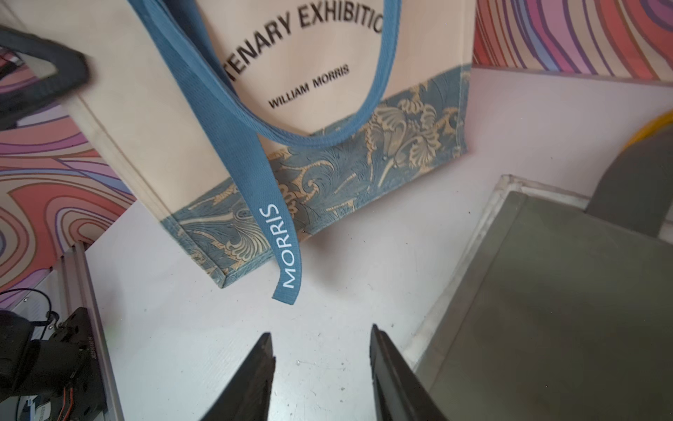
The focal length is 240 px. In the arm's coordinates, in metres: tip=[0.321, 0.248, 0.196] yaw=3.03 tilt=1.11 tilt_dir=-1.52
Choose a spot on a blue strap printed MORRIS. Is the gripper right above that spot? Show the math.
Blue strap printed MORRIS: pixel (284, 247)
Going straight down, the gripper lands at: (380, 373)
Offset right in the image ≈ -0.073 m
Offset up in the image ≈ 0.094 m
Image right, in the arm's axes = (cos(yaw), sin(yaw)) = (cos(3.03), sin(3.03)) = (-0.994, 0.111)
Image up, in the arm's axes = (-sin(yaw), cos(yaw)) = (-0.111, -0.994)
Move = offset right × image right + offset up × image up = -0.073 × (-0.994, 0.111) + 0.094 × (-0.111, -0.994) = (0.062, -0.102) m
Target = tip + move = (0.321, 0.248) + (0.062, -0.102) = (0.383, 0.146) m
Length of the move = √(0.062² + (-0.102)²) = 0.119 m
Lined up (within 0.02 m)? 0.119 ≥ 0.02, so no
